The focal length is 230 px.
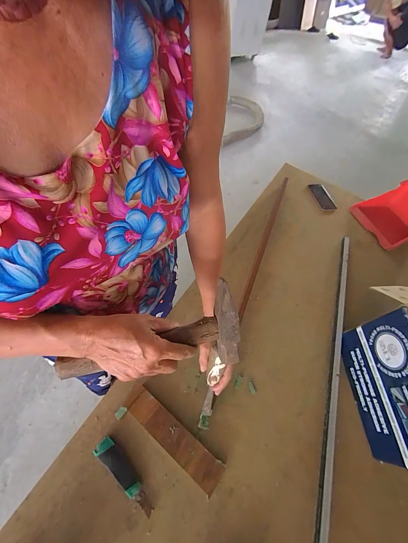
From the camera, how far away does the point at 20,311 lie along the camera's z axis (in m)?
0.213

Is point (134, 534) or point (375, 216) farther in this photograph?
point (375, 216)

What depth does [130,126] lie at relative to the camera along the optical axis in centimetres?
18.8

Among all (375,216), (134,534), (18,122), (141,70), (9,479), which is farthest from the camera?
(375,216)

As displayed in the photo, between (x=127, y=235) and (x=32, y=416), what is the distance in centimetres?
114.4

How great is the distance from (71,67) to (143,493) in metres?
0.669

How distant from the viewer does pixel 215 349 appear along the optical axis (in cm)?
39.8

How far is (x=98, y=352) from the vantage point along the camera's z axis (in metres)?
0.275

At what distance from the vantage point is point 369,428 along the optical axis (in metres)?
0.544

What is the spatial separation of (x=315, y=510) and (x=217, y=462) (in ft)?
0.674

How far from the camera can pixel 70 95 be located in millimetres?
156

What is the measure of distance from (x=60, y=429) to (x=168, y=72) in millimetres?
1229

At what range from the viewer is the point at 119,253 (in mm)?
244

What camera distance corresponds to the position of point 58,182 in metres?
0.172

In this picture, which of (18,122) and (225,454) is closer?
(18,122)

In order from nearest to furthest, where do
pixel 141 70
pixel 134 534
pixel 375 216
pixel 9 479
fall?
pixel 141 70, pixel 134 534, pixel 9 479, pixel 375 216

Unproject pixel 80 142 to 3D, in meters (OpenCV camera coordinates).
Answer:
(-0.094, -0.098, 0.175)

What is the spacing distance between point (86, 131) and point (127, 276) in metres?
0.181

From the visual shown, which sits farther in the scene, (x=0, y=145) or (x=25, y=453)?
(x=25, y=453)

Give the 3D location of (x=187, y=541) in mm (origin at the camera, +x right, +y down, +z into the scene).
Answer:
(-32, 522, 437)

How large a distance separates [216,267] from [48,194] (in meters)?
0.306

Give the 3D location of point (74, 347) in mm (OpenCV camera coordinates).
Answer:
(-153, 90, 268)

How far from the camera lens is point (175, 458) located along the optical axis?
489 mm
